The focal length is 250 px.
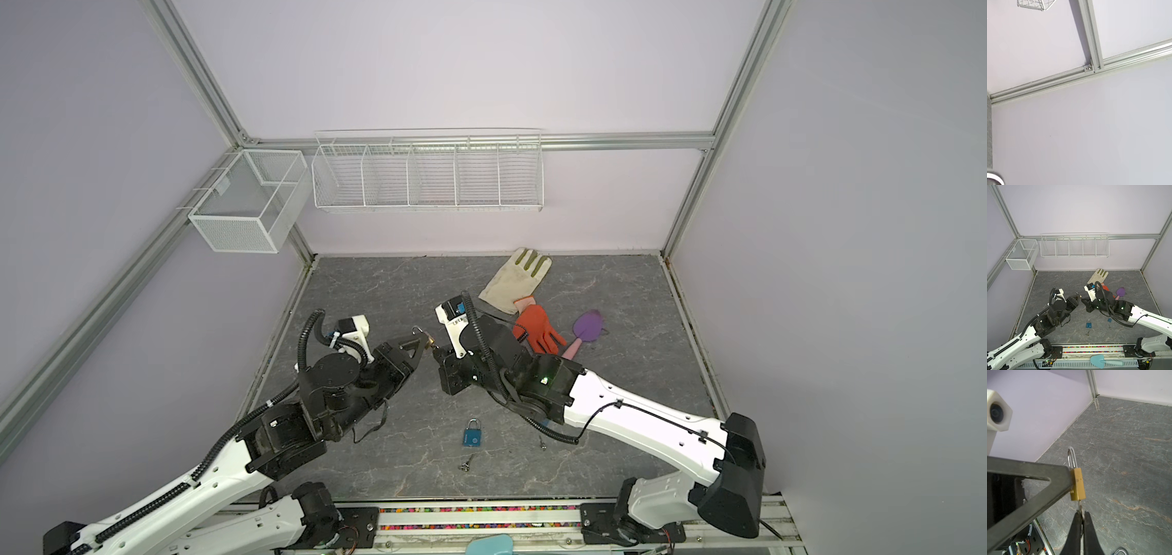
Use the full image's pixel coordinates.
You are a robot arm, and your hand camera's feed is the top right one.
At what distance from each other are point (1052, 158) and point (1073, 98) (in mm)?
210

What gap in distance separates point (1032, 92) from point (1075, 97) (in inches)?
6.10

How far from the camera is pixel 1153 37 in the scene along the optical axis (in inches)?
35.86

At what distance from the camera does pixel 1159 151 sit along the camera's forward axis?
0.82 m

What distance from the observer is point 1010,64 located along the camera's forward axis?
84.3 centimetres

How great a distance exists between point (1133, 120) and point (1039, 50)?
1.120 feet

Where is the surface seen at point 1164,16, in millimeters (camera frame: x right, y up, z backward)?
(209, 192, -847)

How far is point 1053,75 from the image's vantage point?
955mm

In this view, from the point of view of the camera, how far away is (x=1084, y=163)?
2.683 feet

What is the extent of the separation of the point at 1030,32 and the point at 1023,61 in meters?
0.12

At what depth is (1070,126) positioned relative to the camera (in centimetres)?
87.7

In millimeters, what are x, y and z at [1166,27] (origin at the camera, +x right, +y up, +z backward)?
(224, 171, -886)

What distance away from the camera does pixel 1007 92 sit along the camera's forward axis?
3.106 ft

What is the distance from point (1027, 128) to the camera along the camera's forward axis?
88.6 cm

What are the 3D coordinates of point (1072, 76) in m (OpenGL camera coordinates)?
(-0.031, 0.050, -0.939)

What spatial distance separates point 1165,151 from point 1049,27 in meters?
0.45

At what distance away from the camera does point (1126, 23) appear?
82.6 centimetres
